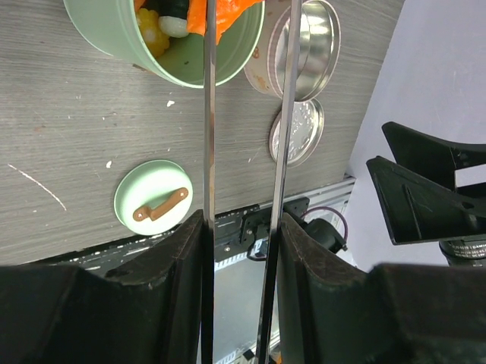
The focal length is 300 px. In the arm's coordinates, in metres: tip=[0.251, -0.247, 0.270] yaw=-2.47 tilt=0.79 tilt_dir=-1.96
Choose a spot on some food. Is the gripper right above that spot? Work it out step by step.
Food: at (156, 41)
Spot straight below the gripper: (82, 107)
Gap right in the picture: about 0.068 m
Gap up in the picture: about 0.063 m
Picture right, in the arm's axes = (cos(yaw), sin(yaw)) = (cos(-2.47), sin(-2.47)) = (-0.783, -0.622)
Picture up, in the arm's axes = (-sin(yaw), cos(yaw)) = (0.622, -0.783)
Move = gap right * picture right + gap up * picture up = 0.068 * (-0.783, -0.622) + 0.063 * (0.622, -0.783) = (-0.014, -0.092) m
Goal = tip + move = (0.251, -0.247) + (-0.014, -0.092) = (0.237, -0.339) m
Length of the move = sqrt((-0.014)^2 + (-0.092)^2) = 0.093 m
Lined up (within 0.02 m)? 0.093 >= 0.02, so no
